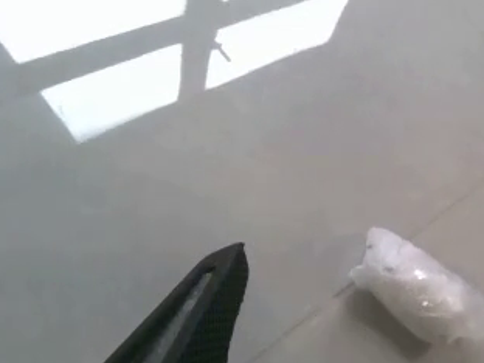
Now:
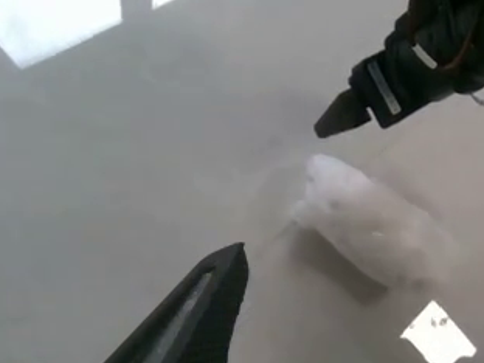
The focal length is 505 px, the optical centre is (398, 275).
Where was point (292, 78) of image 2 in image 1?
[356, 162]
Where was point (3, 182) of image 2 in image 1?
[121, 237]
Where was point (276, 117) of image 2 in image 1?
[342, 193]
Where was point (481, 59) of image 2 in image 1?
moved
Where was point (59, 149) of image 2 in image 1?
[167, 213]
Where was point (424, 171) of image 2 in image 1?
[464, 244]
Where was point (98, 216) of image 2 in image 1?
[192, 269]
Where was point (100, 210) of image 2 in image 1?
[193, 264]
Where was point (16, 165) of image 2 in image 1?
[132, 224]
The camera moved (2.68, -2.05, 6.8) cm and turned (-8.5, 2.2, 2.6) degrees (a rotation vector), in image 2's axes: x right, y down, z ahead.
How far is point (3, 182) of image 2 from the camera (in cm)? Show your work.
In image 1: (121, 237)
Lens distortion: too large to triangulate
Depth ≈ 40.8 cm
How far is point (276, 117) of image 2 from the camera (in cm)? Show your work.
In image 1: (342, 193)
Lens distortion: small
Without the rotation = (342, 193) rotated by (8.5, -2.2, -2.6) degrees = (314, 116)
Parallax in x = 314 - 276 = 38 px
Pixels from centre = 314 - 398 = -84 px
Depth = (focal length * move right - pixels from centre * move ahead) / parallax = (505 * 2.68 - (-84) * 6.8) / 38 = (1353.4 - (-571.2)) / 38 = 1924.6 / 38 = 50.6 cm
